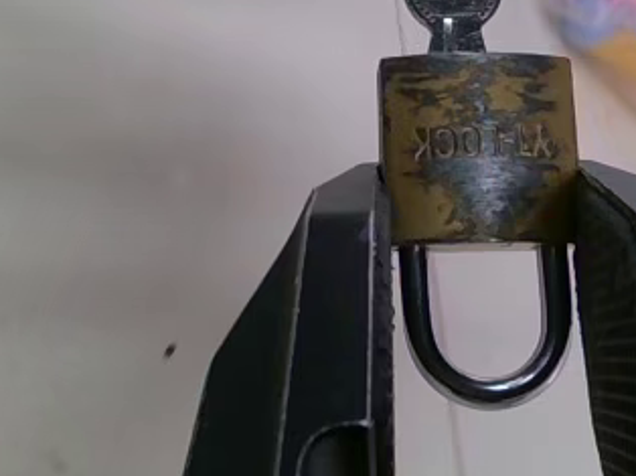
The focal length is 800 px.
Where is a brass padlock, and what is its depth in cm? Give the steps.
Pixel: (479, 124)
Edges: (383, 175), (576, 170)
Apparent size = √((576 − 383)² + (175 − 170)²) = 193 px
Actual size ≈ 2.3 cm
Distance = focal length × actual size ÷ apparent size = 800 × 2.3 ÷ 193 = 9.5 cm
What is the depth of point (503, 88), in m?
0.098
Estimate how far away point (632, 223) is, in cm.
7.6
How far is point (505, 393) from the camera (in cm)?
9.7
